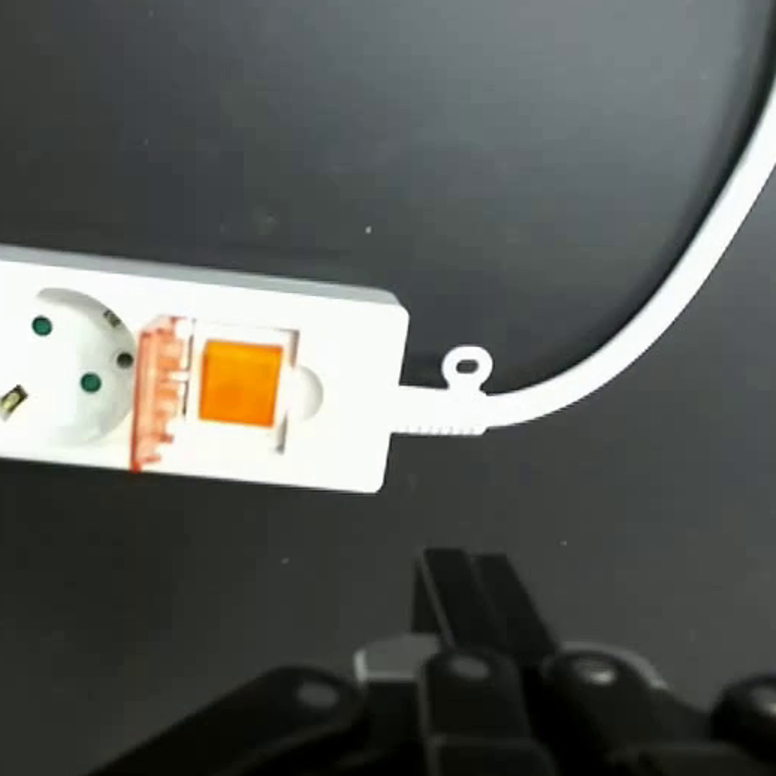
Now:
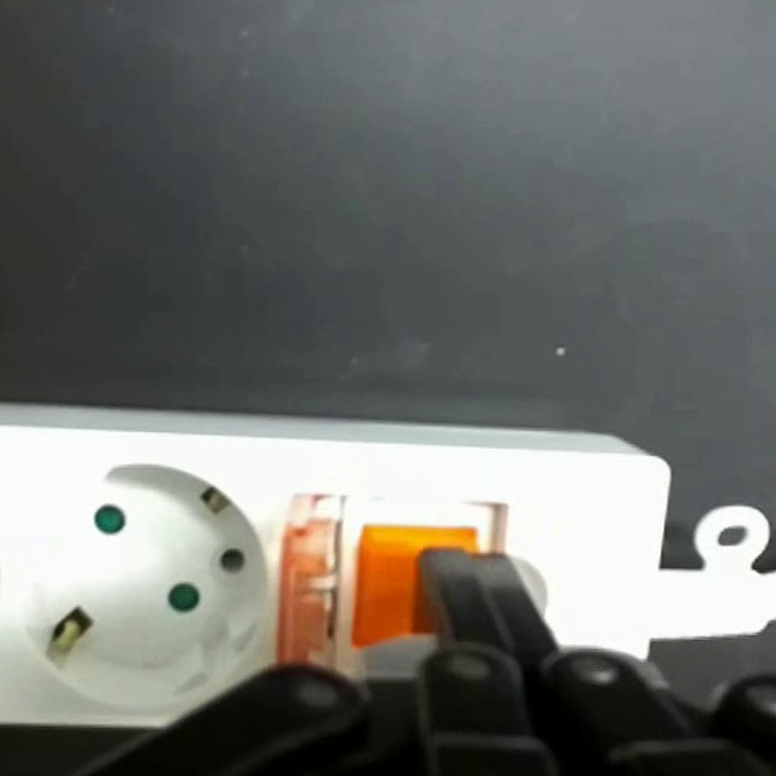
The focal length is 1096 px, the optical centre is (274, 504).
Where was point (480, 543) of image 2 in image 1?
[285, 357]
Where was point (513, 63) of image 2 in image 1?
[342, 18]
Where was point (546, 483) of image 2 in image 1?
[327, 319]
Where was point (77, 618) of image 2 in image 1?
[17, 391]
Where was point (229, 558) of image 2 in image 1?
[122, 358]
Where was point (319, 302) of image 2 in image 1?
[197, 183]
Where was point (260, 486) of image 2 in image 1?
[138, 308]
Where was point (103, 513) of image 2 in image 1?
[38, 321]
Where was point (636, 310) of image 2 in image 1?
[422, 203]
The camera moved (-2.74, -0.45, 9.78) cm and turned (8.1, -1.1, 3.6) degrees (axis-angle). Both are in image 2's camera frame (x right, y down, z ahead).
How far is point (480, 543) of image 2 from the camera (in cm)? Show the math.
Same point in image 1: (285, 357)
Lens distortion: small
Corrected for the turn = (285, 357) rotated by (-8.1, 1.1, -3.6) degrees = (302, 512)
Disparity in x = 302 - 480 = -178 px
Pixels from centre = 302 - 274 = 28 px
Depth = (focal length * move right - pixels from centre * move ahead) / disparity = (1096 * (-2.74) - 28 * 9.78) / (-178) = (-3003.04 - 273.84) / (-178) = -3276.88 / (-178) = 18.4 cm
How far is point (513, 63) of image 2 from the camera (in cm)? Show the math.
Same point in image 1: (342, 18)
Lens distortion: small
Corrected for the turn = (342, 18) rotated by (-8.1, 1.1, -3.6) degrees = (335, 189)
Disparity in x = 335 - 513 = -178 px
Pixels from centre = 335 - 274 = 61 px
Depth = (focal length * move right - pixels from centre * move ahead) / disparity = (1096 * (-2.74) - 61 * 9.78) / (-178) = (-3003.04 - 596.58) / (-178) = -3599.62 / (-178) = 20.2 cm
